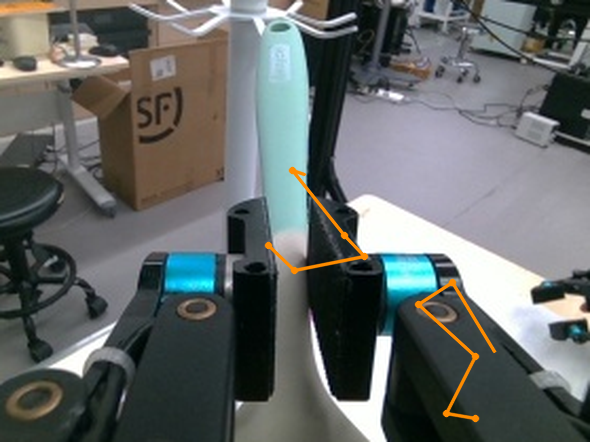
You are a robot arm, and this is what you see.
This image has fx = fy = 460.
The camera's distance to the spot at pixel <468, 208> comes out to 2.38 meters.
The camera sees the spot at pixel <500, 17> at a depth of 5.18 meters.
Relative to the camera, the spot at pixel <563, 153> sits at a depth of 3.16 meters.
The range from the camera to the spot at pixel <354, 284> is 0.08 meters.
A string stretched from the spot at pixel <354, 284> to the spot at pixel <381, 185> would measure 2.47 meters.
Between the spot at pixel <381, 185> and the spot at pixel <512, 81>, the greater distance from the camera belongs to the spot at pixel <512, 81>.
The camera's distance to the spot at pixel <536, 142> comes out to 3.24 meters.
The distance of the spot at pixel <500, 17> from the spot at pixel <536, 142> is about 2.63 meters.
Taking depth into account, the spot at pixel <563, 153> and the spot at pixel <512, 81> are 1.74 meters apart.
